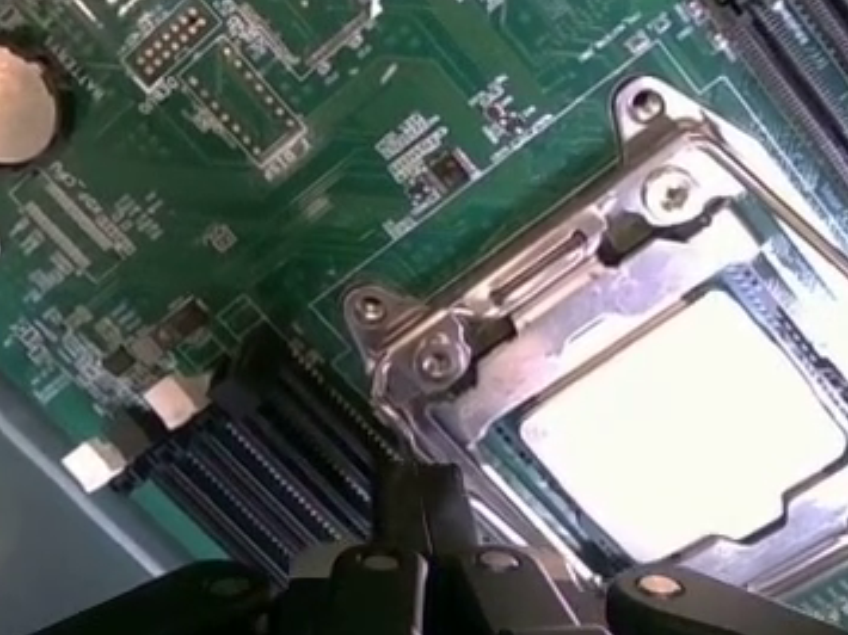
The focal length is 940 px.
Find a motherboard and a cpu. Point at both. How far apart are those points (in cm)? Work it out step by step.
Motherboard: pixel (373, 1), depth ~ 14.5 cm
Cpu: pixel (686, 416), depth ~ 15.4 cm
Offset across the image ~ 8.4 cm
Depth offset = 15.4 - 14.5 = 0.9 cm
Distance = sqrt(offset across the image**2 + depth offset**2) = sqrt(8.4**2 + 0.9**2) = 8.4 cm
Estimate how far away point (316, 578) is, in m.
0.110
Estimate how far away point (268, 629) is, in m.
0.100
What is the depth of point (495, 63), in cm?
14.6
